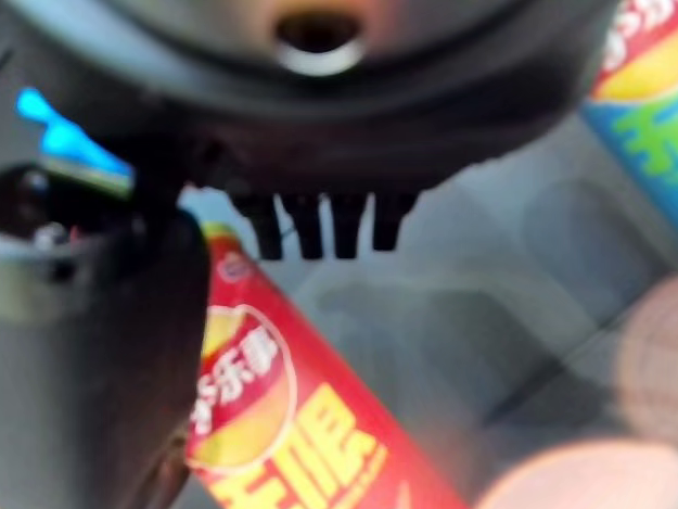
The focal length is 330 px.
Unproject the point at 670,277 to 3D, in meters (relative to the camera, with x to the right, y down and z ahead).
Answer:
(0.240, 0.017, 0.234)

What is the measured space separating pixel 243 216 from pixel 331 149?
6.2 cm

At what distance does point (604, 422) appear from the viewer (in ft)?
0.63

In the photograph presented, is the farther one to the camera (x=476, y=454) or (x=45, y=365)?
(x=476, y=454)

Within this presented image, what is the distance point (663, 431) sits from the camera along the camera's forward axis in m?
0.17

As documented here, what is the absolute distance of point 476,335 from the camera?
0.842ft

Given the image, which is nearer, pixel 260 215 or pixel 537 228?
pixel 260 215

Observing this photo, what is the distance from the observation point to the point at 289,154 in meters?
0.06

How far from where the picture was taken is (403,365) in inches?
10.37

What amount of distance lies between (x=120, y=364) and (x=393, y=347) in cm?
22.0

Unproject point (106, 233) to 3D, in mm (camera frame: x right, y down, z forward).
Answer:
(-47, -4, 66)

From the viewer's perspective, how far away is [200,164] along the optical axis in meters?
0.07

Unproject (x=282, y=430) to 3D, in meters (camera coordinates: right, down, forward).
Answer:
(-0.020, 0.061, 0.112)

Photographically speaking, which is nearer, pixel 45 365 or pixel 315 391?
pixel 45 365

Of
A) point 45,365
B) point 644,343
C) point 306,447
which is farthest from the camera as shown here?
point 644,343

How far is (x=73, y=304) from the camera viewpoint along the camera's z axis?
6.4 cm

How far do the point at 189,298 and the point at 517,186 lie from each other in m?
0.26

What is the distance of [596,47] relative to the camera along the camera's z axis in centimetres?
5.1

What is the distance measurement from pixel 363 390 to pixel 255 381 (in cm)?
4.1

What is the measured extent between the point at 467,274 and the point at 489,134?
8.55 inches

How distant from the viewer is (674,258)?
0.24m

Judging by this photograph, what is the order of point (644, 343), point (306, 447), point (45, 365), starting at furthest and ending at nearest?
point (644, 343)
point (306, 447)
point (45, 365)

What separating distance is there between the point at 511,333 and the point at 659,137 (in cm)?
17.5
